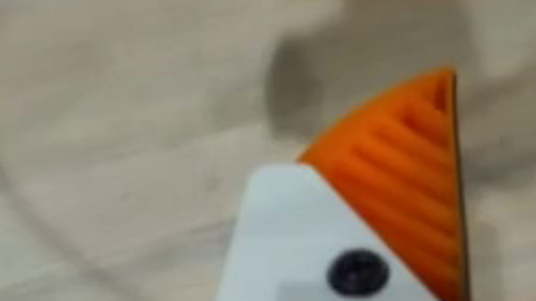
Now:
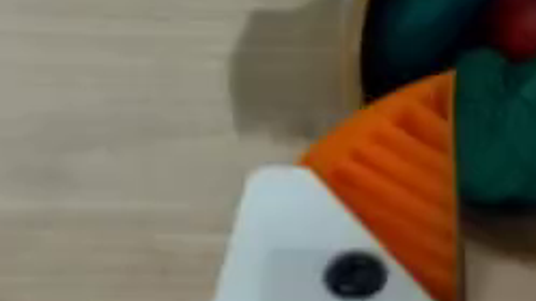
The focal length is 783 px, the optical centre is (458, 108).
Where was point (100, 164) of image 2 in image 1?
out of view
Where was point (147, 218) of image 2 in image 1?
out of view
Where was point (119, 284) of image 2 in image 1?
[152, 33]
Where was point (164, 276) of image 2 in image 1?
[183, 19]
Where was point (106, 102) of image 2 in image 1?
out of view
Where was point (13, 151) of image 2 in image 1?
out of view
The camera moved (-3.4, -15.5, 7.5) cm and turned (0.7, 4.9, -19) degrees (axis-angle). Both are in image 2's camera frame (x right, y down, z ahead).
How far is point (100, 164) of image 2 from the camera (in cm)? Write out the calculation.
Same point in image 1: out of view, so can't triangulate
Depth by eye ≈ 29.8 cm
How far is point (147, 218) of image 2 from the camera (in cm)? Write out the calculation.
Same point in image 1: out of view, so can't triangulate
Depth by eye ≈ 30.5 cm
